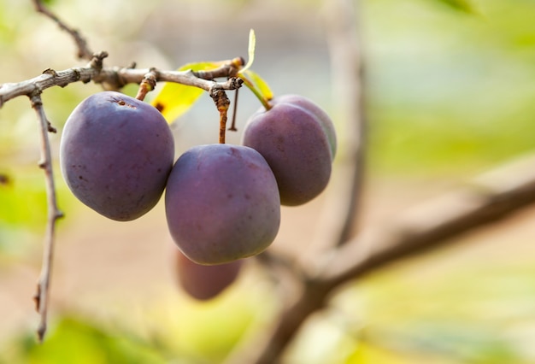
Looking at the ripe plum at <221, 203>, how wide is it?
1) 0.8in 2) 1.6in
2

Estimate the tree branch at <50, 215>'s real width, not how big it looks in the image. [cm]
0.4cm

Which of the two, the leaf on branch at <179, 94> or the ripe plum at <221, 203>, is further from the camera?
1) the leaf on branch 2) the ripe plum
1

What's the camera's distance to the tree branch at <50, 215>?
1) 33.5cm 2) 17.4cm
1

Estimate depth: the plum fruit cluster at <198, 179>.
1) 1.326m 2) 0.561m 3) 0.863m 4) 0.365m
4

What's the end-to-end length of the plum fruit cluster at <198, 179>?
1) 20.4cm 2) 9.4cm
2

